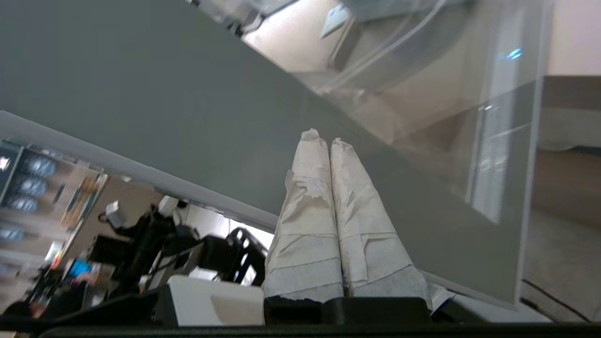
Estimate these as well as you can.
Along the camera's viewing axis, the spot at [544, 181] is 75.4 cm out.
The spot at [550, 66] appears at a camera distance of 36.1 cm.
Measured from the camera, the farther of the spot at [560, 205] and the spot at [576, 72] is the spot at [560, 205].
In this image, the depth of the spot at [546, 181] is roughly 75.0 cm.
